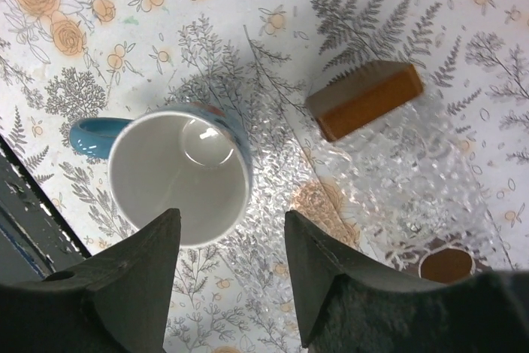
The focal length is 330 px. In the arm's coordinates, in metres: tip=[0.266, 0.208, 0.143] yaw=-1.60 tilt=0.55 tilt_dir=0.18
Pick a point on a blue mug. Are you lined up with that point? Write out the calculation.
Blue mug: at (176, 151)
Where the gripper would land: (241, 187)
Gap right in the picture ≈ -0.065 m
Gap up in the picture ≈ -0.005 m, after correcting for the viewing angle (in raw pixels, the point is above the landing spot)
Picture right, in the arm's axes = (cos(yaw), sin(yaw)) = (cos(-1.60), sin(-1.60)) = (-0.029, -1.000)
Picture up, in the arm's axes = (-sin(yaw), cos(yaw)) = (1.000, -0.029)
Move = gap right × picture right + gap up × picture up = -0.065 × (-0.029, -1.000) + (-0.005) × (1.000, -0.029) = (-0.003, 0.065) m
Target = tip + move = (0.266, 0.208) + (-0.003, 0.065) = (0.263, 0.273) m
Length of the move = √((-0.003)² + 0.065²) = 0.065 m
Lined up (within 0.02 m)? 0.065 ≥ 0.02, so no
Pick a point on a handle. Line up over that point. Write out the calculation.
Handle: at (94, 131)
Where the gripper would land: (241, 187)
Gap right in the picture ≈ -0.095 m
Gap up in the picture ≈ 0.026 m
Picture right, in the arm's axes = (cos(yaw), sin(yaw)) = (cos(-1.60), sin(-1.60)) = (-0.029, -1.000)
Picture up, in the arm's axes = (-sin(yaw), cos(yaw)) = (1.000, -0.029)
Move = gap right × picture right + gap up × picture up = -0.095 × (-0.029, -1.000) + 0.026 × (1.000, -0.029) = (0.029, 0.094) m
Target = tip + move = (0.266, 0.208) + (0.029, 0.094) = (0.295, 0.302) m
Length of the move = √(0.029² + 0.094²) = 0.098 m
Lined up already (within 0.02 m)? 0.098 ≥ 0.02, so no
